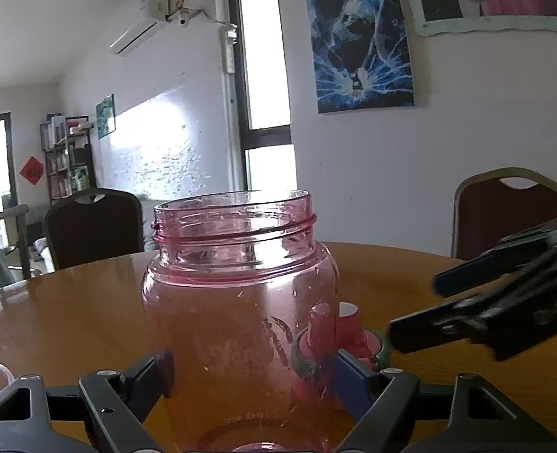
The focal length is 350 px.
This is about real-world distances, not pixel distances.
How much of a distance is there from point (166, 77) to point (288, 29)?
1.20 meters

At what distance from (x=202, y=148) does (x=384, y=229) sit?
4.487 feet

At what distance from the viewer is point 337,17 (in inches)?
53.18

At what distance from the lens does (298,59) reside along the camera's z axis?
5.241ft

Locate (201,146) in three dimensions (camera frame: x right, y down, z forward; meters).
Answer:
(-0.512, -0.551, 2.323)

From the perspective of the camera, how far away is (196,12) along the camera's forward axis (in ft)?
6.38

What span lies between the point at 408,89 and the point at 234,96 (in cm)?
115.7

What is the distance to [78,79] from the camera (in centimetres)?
345.7

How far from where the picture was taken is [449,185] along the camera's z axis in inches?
49.18

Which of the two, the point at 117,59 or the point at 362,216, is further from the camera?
the point at 117,59

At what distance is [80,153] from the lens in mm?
3662

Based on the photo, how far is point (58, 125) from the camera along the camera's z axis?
3.63m

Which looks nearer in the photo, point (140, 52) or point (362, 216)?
point (362, 216)

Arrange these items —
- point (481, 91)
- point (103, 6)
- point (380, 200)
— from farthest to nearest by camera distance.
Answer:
point (103, 6) > point (380, 200) > point (481, 91)

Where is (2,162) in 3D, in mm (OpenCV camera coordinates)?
(-3578, -960, 3560)

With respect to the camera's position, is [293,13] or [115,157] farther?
[115,157]

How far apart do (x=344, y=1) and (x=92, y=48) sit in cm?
299.8

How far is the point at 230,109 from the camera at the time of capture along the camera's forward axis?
2079 mm

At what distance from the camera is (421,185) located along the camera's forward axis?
1341 mm

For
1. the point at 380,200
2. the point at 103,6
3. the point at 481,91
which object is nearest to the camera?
the point at 481,91

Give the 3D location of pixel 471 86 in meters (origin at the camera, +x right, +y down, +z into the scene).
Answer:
(0.693, -0.517, 1.062)

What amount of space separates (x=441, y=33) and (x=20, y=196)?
4.87 meters

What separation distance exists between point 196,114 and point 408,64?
150.4 centimetres
